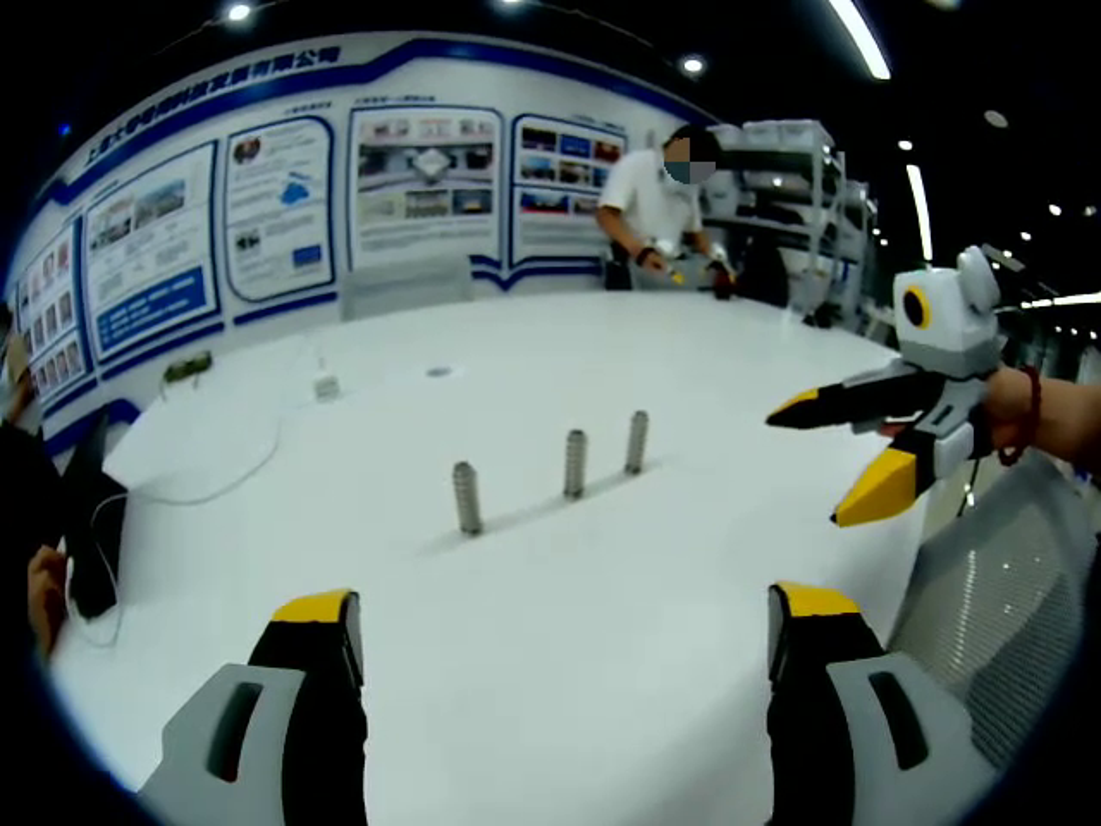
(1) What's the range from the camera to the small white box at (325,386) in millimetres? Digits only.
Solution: 419
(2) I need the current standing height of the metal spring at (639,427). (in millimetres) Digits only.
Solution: 53
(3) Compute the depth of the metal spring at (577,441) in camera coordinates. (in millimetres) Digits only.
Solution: 267
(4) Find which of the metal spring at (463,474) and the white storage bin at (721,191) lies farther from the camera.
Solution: white storage bin
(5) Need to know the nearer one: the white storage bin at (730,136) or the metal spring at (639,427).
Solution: metal spring
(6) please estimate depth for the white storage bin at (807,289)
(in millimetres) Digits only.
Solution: 1686
